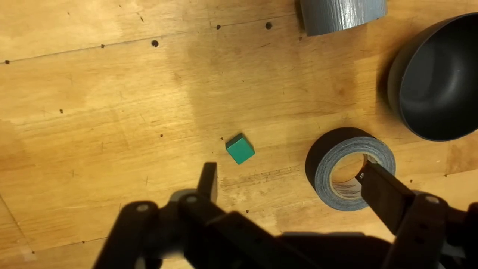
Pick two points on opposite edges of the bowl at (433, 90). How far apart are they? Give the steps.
Physical span ≈ 15.9 cm
Edges: (432, 25), (432, 141)
Span in the image = 141 - 25 = 116 px
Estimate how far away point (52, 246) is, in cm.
46.9
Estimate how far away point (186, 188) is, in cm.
45.6
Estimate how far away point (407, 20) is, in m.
0.397
